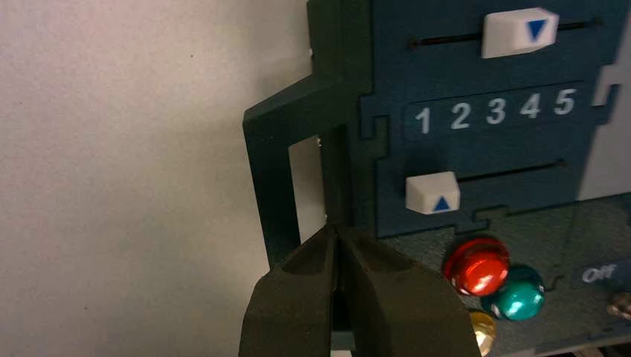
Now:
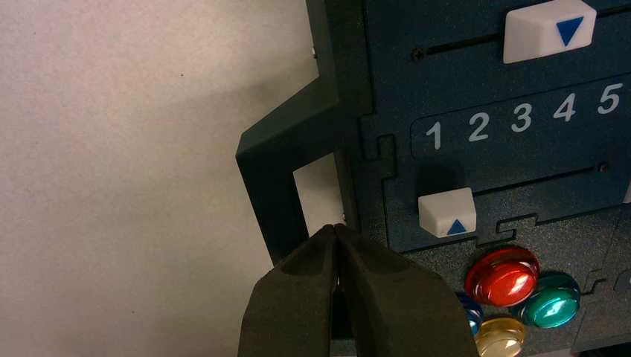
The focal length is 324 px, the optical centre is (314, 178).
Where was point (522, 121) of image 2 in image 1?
[497, 114]
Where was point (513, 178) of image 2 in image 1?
[488, 166]
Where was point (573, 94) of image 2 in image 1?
[537, 94]
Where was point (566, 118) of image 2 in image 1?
[531, 115]
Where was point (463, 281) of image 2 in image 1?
[443, 269]
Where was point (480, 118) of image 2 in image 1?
[462, 108]
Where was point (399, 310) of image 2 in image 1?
on the gripper
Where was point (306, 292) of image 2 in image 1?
on the gripper
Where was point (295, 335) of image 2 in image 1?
on the gripper
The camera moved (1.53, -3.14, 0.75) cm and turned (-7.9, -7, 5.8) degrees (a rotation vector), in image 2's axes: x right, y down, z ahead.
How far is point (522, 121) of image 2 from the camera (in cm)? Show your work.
Same point in image 1: (497, 114)
Lens distortion: small
With the camera's turn undone = (497, 114) rotated by (7.9, 7, -5.8) degrees = (552, 35)
Disparity in y = 35 - 121 = -86 px
Pixels from centre = 35 - 178 = -143 px
Depth = (focal length * move down - pixels from centre * move ahead) / disparity = (324 * (-3.14) - (-143) * 0.75) / (-86) = (-1017.36 - (-107.25)) / (-86) = -910.11 / (-86) = 10.6 cm
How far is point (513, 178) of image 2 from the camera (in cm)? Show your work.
Same point in image 1: (488, 166)
Lens distortion: small
With the camera's turn undone = (488, 166) rotated by (7.9, 7, -5.8) degrees = (542, 96)
Disparity in y = 96 - 178 = -82 px
Pixels from centre = 96 - 178 = -82 px
Depth = (focal length * move down - pixels from centre * move ahead) / disparity = (324 * (-3.14) - (-82) * 0.75) / (-82) = (-1017.36 - (-61.5)) / (-82) = -955.86 / (-82) = 11.7 cm
